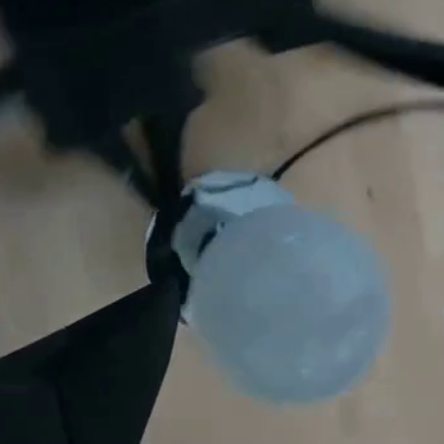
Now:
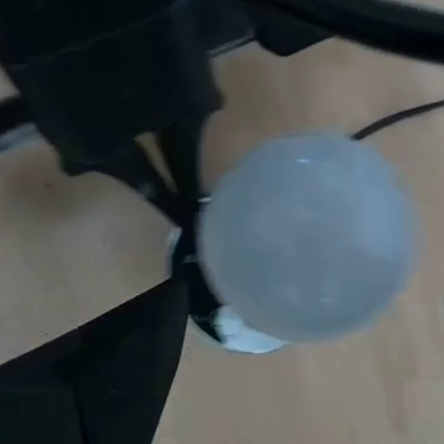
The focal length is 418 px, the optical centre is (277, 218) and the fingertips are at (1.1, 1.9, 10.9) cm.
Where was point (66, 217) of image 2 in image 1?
[41, 198]
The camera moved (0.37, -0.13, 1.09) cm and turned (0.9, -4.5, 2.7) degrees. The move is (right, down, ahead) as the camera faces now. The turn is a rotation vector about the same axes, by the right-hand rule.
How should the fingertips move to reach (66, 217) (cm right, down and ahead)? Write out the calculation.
Same point in image 1: (41, 198)
Lens distortion: small
Corrected for the turn = (41, 198) rotated by (-0.9, 4.5, -2.7) degrees = (82, 215)
Parallax in x = 82 − 66 = 16 px
Pixels from centre = 82 − 277 = -195 px
Depth = (focal length × move right − pixels from centre × move ahead) ÷ parallax = (418 × 0.37 − (-195) × 1.09) ÷ 16 = (154.66 − (-212.55)) ÷ 16 = 367.21 ÷ 16 = 23.0 cm
Right of the camera ≈ -11.8 cm
Down from the camera ≈ -0.1 cm
Offset = (right, down, depth) − fingertips = (-11.8, -0.1, 23.0) − (1.1, 1.9, 10.9) = (-12.9, -2.0, 12.1) cm
Between the fingers? no
